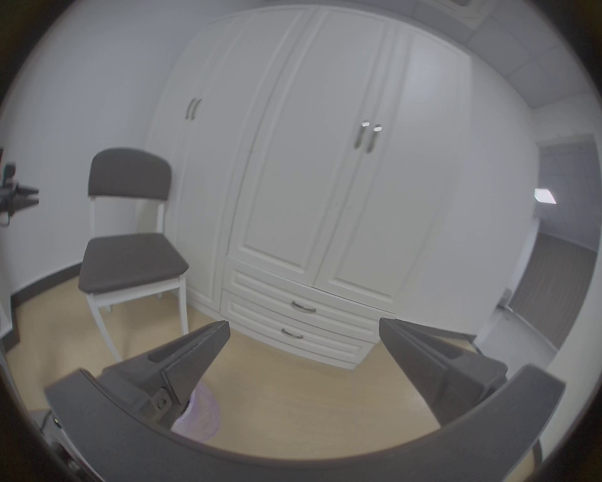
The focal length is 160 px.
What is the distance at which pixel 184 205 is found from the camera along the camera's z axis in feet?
2.208

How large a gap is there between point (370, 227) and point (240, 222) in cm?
50.7

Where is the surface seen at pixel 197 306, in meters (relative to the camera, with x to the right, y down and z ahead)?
(-0.620, 0.383, 0.824)

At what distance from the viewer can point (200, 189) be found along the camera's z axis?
0.639 meters

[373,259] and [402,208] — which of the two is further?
[373,259]

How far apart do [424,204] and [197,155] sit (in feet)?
3.151

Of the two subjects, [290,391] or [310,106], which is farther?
[290,391]

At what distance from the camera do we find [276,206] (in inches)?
23.64

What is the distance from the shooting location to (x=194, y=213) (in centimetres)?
67.1

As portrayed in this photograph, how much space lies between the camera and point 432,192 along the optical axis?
0.485 meters

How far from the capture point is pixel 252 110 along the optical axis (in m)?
0.524

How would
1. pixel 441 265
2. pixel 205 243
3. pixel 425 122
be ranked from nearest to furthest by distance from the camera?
pixel 425 122 < pixel 441 265 < pixel 205 243

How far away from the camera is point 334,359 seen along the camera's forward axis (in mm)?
736

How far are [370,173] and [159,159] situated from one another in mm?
897

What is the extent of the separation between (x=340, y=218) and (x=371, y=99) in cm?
46.5

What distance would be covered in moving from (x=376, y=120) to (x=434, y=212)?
39.6cm

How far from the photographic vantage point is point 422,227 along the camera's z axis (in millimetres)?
523

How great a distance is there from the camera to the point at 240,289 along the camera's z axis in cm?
71.2

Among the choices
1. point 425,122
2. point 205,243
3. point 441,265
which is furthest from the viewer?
point 205,243

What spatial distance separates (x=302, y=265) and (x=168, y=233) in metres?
0.743

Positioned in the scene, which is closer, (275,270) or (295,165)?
(295,165)

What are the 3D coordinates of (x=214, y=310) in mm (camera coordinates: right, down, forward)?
(-478, 382, 791)

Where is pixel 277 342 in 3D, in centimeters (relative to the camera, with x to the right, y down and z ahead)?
(-12.4, 53.3, 77.1)
